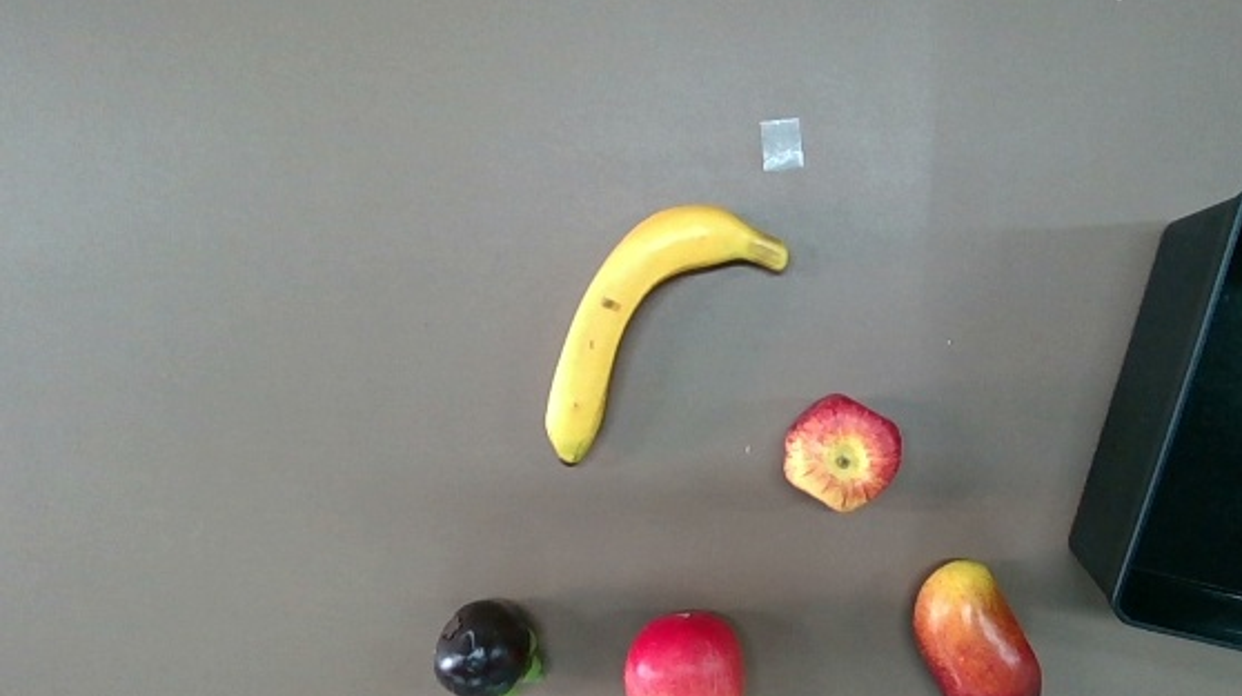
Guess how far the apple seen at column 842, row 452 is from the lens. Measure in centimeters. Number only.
49.2
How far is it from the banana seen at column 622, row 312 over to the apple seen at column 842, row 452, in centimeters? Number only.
15.3
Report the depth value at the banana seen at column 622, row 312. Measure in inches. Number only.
20.2
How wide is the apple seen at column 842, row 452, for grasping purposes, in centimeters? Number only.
6.4
